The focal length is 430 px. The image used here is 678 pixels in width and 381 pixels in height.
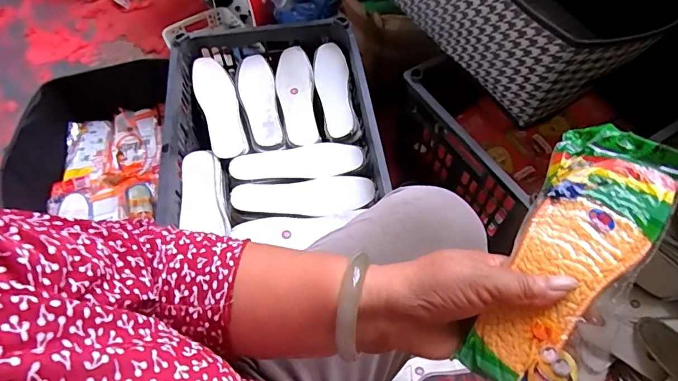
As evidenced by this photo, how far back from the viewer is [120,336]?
22.8 centimetres

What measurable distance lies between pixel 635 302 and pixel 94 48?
1443 millimetres

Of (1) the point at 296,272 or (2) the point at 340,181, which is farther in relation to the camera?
(2) the point at 340,181

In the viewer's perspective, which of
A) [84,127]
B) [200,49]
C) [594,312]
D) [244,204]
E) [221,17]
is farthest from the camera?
[221,17]

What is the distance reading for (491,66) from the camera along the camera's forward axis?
67.8 centimetres

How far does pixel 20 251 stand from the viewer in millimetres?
207

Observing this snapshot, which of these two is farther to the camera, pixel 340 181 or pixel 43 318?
pixel 340 181

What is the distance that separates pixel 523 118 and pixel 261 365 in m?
0.560

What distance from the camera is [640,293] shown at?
0.777 meters

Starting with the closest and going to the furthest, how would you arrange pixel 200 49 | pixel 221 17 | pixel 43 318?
pixel 43 318, pixel 200 49, pixel 221 17

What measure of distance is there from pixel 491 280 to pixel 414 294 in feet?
0.160

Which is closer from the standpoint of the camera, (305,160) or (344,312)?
(344,312)

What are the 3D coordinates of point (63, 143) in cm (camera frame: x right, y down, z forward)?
(-63.2, -10.7, 98.4)

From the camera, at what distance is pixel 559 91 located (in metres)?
0.644

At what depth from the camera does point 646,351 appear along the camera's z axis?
2.328 feet

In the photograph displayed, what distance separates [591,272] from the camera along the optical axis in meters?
0.273

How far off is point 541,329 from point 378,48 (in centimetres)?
73.2

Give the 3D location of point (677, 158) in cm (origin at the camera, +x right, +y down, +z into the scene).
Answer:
(23.2, -2.2, 29.4)

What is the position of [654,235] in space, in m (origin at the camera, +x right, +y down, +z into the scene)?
(0.202, 0.029, 0.275)

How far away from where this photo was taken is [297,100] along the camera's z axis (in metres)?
0.820

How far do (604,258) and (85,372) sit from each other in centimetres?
29.5

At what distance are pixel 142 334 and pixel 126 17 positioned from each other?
1356 millimetres

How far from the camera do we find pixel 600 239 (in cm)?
28.0
